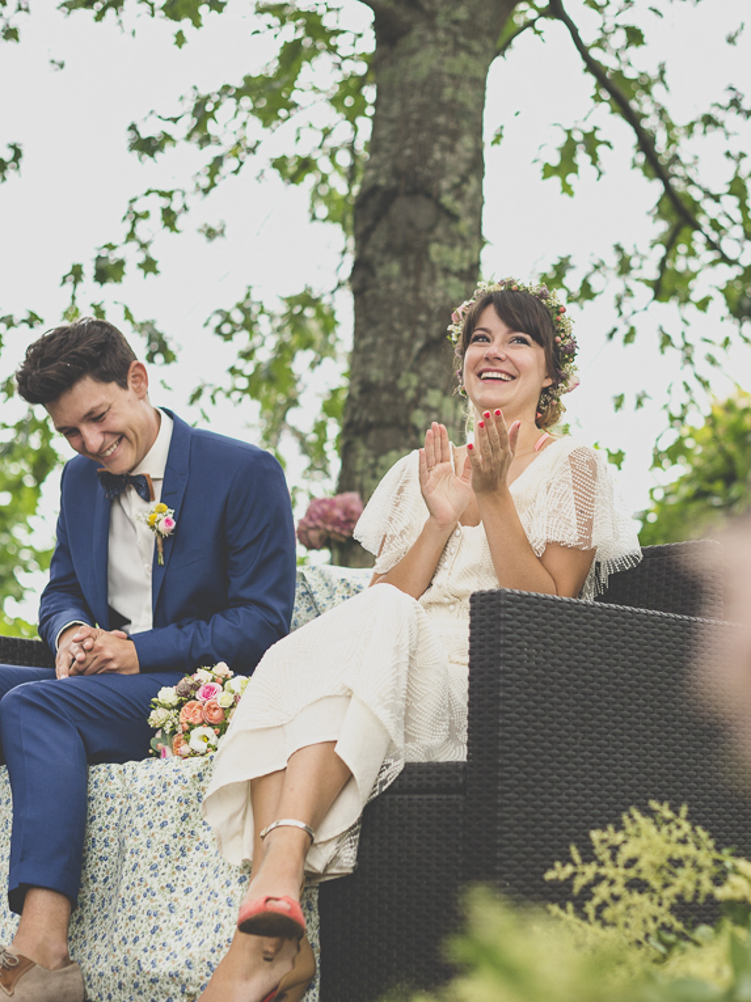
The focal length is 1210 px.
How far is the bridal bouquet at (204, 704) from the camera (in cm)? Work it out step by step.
Endpoints: (151, 700), (238, 700)
Actual size ~ 19.1 cm
Apparent size = 238 - 151 = 87 px
Depth = focal length * actual size / apparent size = 1210 * 19.1 / 87 = 265.6 cm
